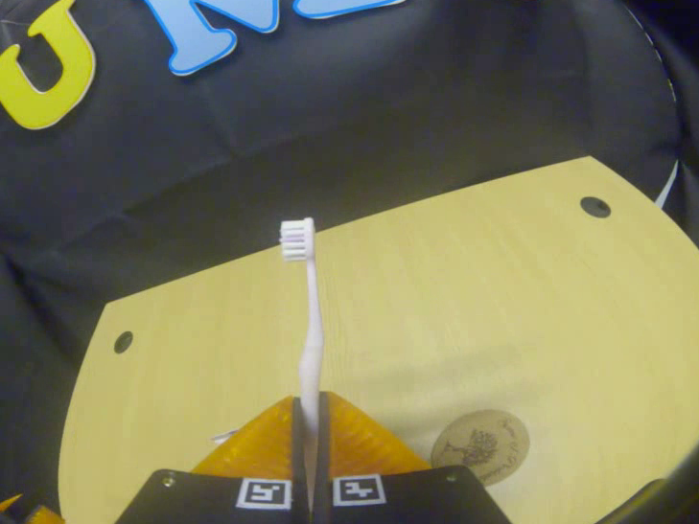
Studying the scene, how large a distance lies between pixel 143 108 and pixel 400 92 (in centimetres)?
36.4

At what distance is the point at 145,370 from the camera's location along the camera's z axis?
1.374 feet

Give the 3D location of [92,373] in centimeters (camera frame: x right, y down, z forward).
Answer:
(-50.9, 24.5, 43.6)

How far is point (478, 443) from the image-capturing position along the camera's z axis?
0.726 ft

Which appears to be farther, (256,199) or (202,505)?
(256,199)

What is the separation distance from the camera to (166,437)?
0.312 metres

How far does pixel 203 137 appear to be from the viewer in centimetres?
39.3

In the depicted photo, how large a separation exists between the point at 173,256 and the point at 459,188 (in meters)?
0.561

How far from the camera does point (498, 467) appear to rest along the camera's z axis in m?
0.195

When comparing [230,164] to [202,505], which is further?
[230,164]

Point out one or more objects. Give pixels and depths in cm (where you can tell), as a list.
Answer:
- round cork coaster (479, 445): 21.8 cm
- white toothbrush (312, 329)
- wooden table (556, 320): 29.0 cm

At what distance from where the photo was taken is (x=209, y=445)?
294 mm

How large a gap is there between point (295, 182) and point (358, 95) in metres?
0.181

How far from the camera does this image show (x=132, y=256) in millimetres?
559

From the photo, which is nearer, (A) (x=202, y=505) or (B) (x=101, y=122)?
(A) (x=202, y=505)

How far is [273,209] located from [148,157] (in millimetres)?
234

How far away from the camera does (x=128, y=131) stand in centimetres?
36.1

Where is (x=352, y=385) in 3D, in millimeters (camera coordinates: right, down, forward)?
(7, 146, 309)
